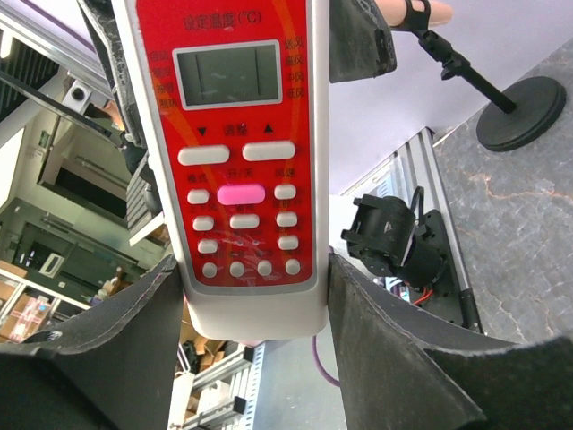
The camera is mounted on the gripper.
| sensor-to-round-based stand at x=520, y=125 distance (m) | 0.531 |
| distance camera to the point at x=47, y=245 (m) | 4.138 |
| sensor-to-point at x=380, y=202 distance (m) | 0.482 |
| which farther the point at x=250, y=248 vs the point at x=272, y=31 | point at x=250, y=248 |
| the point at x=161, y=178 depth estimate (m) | 0.113 |
